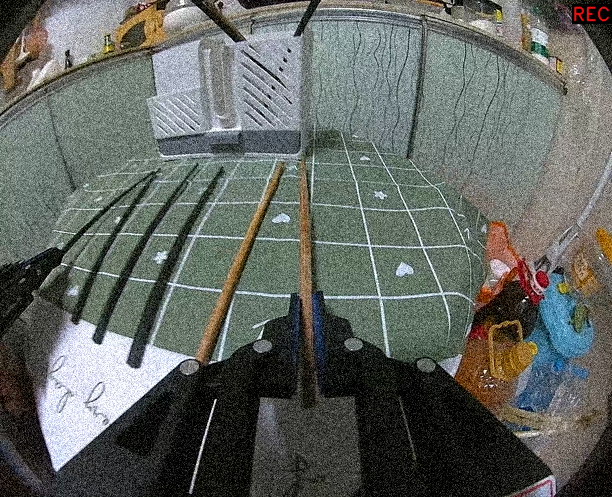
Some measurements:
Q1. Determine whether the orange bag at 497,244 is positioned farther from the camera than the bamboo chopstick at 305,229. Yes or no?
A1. Yes.

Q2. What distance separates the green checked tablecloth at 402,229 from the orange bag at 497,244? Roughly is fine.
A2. 509 mm.

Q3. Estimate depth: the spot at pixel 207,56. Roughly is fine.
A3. 208 mm.

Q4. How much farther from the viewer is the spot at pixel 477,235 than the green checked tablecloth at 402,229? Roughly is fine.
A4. 60 mm.

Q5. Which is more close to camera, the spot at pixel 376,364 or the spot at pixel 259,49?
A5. The spot at pixel 376,364.

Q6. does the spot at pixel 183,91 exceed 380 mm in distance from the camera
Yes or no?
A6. No.

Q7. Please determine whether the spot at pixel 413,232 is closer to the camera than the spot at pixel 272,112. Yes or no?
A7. Yes.

